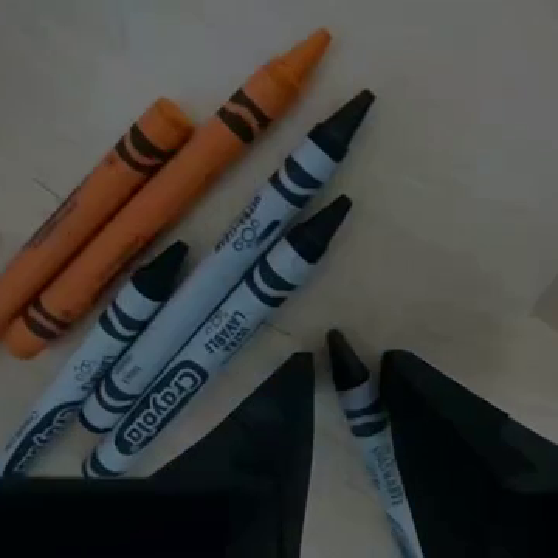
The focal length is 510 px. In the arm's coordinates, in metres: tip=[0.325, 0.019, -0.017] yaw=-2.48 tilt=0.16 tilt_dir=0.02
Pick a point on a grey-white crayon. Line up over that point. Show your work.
Grey-white crayon: pixel (295, 183)
Going straight down, the gripper lands at: (357, 366)
Error right in the picture ~ -0.012 m
Error up in the picture ~ 0.040 m
Picture right, in the arm's axes = (cos(yaw), sin(yaw)) = (cos(-2.48), sin(-2.48)) = (-0.789, -0.614)
Picture up, in the arm's axes = (-sin(yaw), cos(yaw)) = (0.614, -0.789)
Move = error right * picture right + error up * picture up = -0.012 * (-0.789, -0.614) + 0.040 * (0.614, -0.789) = (0.034, -0.024) m
Goal = tip + move = (0.325, 0.019) + (0.034, -0.024) = (0.359, -0.005) m
Distance to move = sqrt(0.034**2 + (-0.024)**2) = 0.042 m
Lined up before moving (within 0.02 m)? 0.042 >= 0.02, so no
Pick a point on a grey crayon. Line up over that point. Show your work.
Grey crayon: pixel (275, 278)
Going straight down, the gripper lands at: (357, 366)
Error right in the picture ~ -0.015 m
Error up in the picture ~ 0.023 m
Picture right, in the arm's axes = (cos(yaw), sin(yaw)) = (cos(-2.48), sin(-2.48)) = (-0.789, -0.614)
Picture up, in the arm's axes = (-sin(yaw), cos(yaw)) = (0.614, -0.789)
Move = error right * picture right + error up * picture up = -0.015 * (-0.789, -0.614) + 0.023 * (0.614, -0.789) = (0.026, -0.009) m
Goal = tip + move = (0.325, 0.019) + (0.026, -0.009) = (0.351, 0.010) m
Distance to move = sqrt(0.026**2 + (-0.009)**2) = 0.028 m
Lined up before moving (within 0.02 m)? 0.028 >= 0.02, so no
